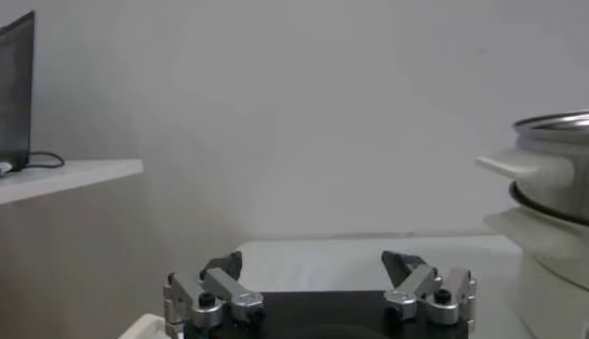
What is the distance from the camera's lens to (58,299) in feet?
3.116

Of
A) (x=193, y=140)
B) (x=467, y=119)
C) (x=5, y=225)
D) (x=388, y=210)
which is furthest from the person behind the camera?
(x=5, y=225)

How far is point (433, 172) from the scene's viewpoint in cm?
66.4

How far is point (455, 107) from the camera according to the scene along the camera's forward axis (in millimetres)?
638

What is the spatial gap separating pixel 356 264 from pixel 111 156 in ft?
1.992

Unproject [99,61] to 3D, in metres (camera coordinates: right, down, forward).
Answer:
(-0.433, -0.240, 0.790)

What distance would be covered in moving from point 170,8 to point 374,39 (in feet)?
1.371

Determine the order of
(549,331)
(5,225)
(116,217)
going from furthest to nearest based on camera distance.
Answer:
(5,225)
(116,217)
(549,331)

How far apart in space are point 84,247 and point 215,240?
14.60 inches

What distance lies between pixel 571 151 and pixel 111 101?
2.722ft

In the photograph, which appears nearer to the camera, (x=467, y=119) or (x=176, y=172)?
(x=467, y=119)

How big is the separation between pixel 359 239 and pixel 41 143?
0.796 m

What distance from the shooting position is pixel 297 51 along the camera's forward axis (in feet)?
2.248

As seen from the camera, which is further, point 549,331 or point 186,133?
point 186,133

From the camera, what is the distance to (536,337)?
36.2 cm

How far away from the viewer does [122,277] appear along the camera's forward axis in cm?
88.3

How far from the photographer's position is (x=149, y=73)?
766 millimetres

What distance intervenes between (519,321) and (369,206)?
340mm

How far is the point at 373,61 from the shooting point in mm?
657

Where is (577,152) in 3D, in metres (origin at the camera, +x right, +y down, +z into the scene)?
(0.212, -0.013, 0.267)

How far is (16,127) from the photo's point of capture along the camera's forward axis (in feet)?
2.035

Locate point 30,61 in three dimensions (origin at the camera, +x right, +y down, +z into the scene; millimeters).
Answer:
(-454, -185, 608)

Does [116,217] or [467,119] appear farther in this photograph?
[116,217]
